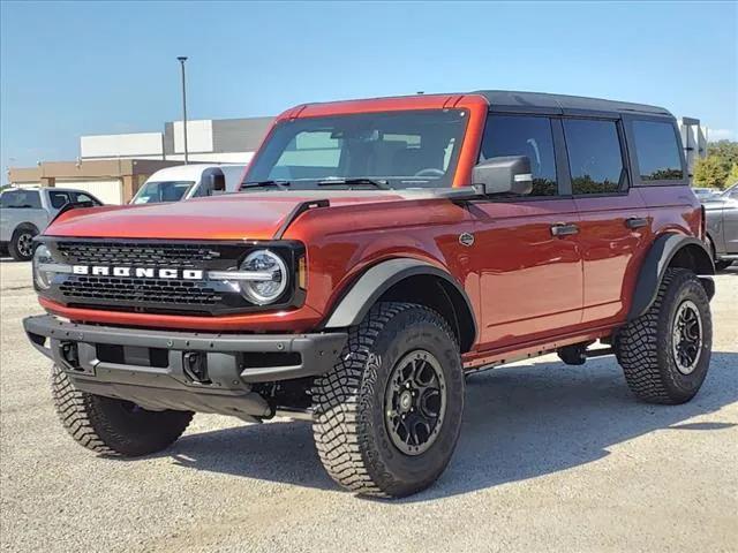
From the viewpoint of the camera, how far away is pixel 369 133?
582 cm

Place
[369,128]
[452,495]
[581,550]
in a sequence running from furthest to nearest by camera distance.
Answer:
1. [369,128]
2. [452,495]
3. [581,550]

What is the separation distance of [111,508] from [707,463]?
3120 mm

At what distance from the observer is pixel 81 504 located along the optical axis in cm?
473

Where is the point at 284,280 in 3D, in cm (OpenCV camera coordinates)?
(-37, 2, 419)

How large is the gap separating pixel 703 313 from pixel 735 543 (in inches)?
128

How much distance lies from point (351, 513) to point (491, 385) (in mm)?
3336

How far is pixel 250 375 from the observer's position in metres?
4.20

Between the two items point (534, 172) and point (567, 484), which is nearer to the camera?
point (567, 484)

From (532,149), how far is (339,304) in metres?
2.15

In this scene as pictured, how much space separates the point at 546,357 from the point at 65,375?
4.93 m

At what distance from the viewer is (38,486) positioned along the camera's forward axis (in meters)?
5.03

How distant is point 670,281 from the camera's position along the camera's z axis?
6.77 meters

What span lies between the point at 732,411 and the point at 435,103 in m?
2.93

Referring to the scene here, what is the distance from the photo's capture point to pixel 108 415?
5348mm

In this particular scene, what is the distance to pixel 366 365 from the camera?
14.5 ft

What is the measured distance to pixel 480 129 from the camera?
5520 millimetres

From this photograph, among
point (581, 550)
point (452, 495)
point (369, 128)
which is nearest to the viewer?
point (581, 550)

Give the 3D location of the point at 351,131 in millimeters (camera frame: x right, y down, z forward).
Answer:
(-109, -885, 5922)

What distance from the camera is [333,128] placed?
6035 millimetres

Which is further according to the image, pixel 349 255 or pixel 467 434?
pixel 467 434

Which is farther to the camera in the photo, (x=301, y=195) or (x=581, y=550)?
(x=301, y=195)

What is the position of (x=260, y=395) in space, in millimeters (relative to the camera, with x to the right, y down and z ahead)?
(-492, 539, 4375)
